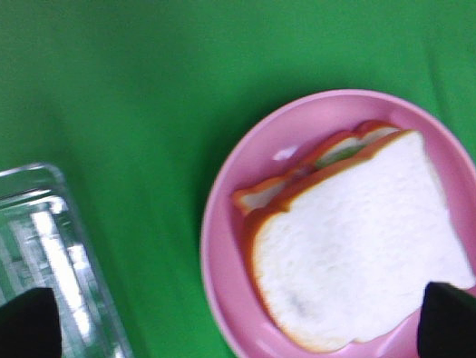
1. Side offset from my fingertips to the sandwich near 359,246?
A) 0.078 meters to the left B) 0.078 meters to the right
B
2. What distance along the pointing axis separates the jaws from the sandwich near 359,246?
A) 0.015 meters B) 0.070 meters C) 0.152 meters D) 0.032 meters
C
